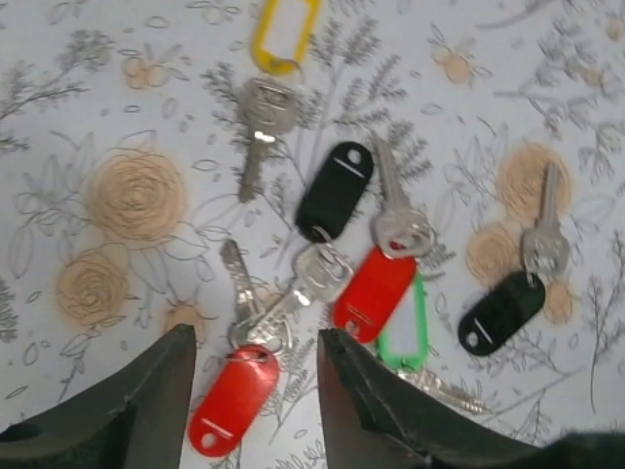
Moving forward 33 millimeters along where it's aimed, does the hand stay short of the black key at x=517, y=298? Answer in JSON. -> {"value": true}
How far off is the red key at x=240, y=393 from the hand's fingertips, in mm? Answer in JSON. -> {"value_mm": 70}
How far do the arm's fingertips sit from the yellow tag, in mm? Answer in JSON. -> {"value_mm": 148}
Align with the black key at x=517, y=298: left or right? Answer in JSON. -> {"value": "right"}
